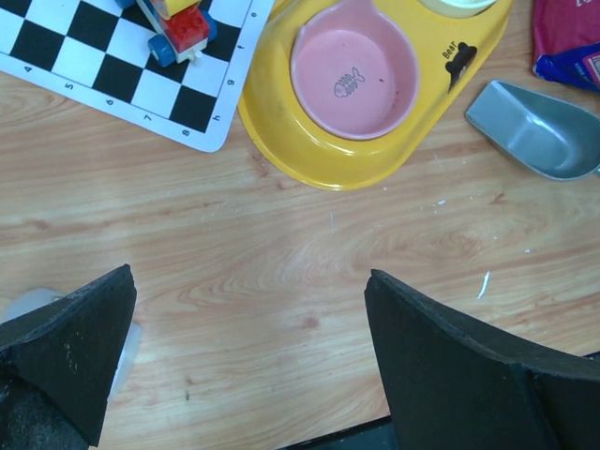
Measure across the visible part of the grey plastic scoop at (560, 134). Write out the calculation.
True size ≈ 8.0 cm
Edges: (547, 176), (571, 103)
Size in the image = √((571 - 547)² + (176 - 103)²) = 77 px
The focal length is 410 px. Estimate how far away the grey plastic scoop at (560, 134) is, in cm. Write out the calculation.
Depth = focal length × true size / size in the image = 410 × 8.0 / 77 = 42.6 cm
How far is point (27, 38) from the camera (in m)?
0.360
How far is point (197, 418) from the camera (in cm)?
38.4
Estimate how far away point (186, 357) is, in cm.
38.4
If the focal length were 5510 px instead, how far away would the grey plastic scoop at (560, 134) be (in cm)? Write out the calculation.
Depth = focal length × true size / size in the image = 5510 × 8.0 / 77 = 572.5 cm
